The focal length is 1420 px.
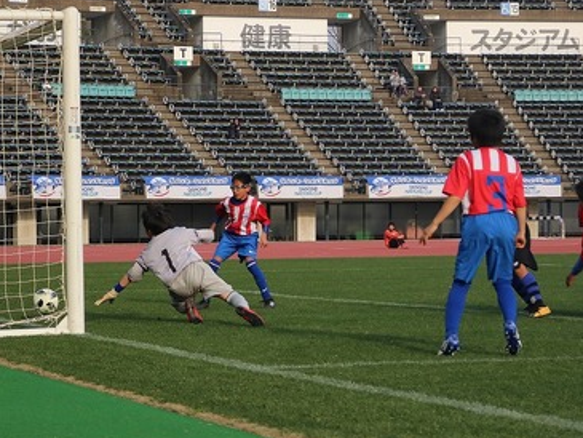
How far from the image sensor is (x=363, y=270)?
27031mm

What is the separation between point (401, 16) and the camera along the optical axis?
63742 millimetres

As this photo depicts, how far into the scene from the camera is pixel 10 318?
15483 mm

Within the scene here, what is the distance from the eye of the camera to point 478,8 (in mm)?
64253

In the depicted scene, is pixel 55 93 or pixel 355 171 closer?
pixel 55 93

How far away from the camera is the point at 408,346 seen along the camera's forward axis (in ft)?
38.2

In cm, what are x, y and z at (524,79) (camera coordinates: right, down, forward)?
(1004, -602, 6085)

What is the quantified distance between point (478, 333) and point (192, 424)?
569 centimetres

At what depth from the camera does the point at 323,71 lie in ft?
196

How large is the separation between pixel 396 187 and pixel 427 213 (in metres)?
2.56

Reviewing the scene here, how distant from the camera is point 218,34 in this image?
60.7m

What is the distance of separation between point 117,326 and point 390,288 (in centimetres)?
717

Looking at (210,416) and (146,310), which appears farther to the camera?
(146,310)

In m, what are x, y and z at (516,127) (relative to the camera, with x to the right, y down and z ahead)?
(9.16, -3.74, 57.48)

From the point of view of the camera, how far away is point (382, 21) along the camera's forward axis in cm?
6312

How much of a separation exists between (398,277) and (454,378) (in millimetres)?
14899

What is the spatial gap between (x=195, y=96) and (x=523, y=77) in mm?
14498

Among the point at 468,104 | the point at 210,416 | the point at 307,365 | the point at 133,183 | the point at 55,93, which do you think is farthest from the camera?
the point at 468,104

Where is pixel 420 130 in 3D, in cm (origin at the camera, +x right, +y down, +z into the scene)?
(516, -354, 5652)

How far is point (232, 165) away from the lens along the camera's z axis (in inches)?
2046

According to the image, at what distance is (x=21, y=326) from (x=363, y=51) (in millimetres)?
48328

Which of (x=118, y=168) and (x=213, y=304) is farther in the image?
(x=118, y=168)

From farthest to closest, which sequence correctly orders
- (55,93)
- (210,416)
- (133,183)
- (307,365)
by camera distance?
1. (133,183)
2. (55,93)
3. (307,365)
4. (210,416)
